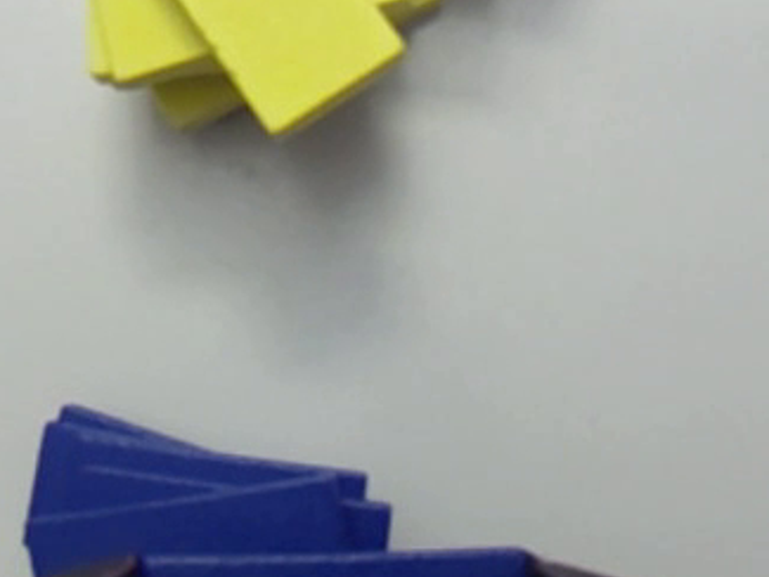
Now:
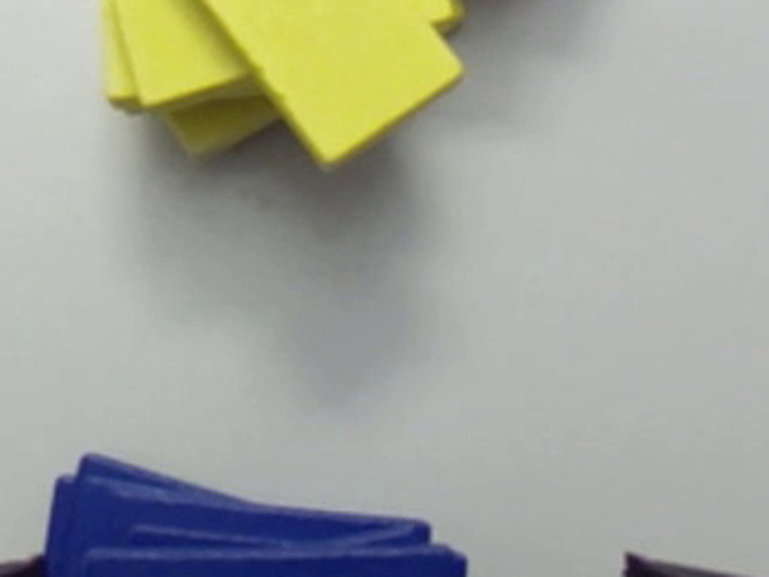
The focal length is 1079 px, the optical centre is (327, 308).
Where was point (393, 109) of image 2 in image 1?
[334, 87]
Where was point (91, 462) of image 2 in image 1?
[69, 411]
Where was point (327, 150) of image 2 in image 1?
[272, 124]
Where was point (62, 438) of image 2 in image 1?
[51, 393]
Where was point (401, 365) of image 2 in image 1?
[369, 330]
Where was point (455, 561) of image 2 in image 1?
[382, 515]
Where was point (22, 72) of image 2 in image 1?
[32, 51]
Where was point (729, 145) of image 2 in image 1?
[706, 125]
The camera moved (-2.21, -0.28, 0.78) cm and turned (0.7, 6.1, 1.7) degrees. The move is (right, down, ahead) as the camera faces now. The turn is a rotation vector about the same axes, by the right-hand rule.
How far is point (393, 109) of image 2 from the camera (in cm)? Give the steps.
Match in image 1: (334, 87)
Lens distortion: small
With the camera's turn undone = (334, 87) rotated by (-0.7, -6.1, -1.7) degrees = (212, 101)
Disparity in x = 212 - 393 = -181 px
Pixels from centre = 212 - 327 = -115 px
Depth = (focal length · move right - pixels from centre · move ahead) / disparity = (1079 · (-2.21) - (-115) · 0.78) / (-181) = (-2384.59 - (-89.7)) / (-181) = -2294.89 / (-181) = 12.7 cm
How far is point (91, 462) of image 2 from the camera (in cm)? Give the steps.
Match in image 1: (69, 411)
Lens distortion: small
With the camera's turn undone = (69, 411) rotated by (-0.7, -6.1, -1.7) degrees = (-53, 437)
Disparity in x = -53 - 91 = -144 px
Pixels from centre = -53 - 327 = -380 px
Depth = (focal length · move right - pixels from centre · move ahead) / disparity = (1079 · (-2.21) - (-380) · 0.78) / (-144) = (-2384.59 - (-296.4)) / (-144) = -2088.19 / (-144) = 14.5 cm
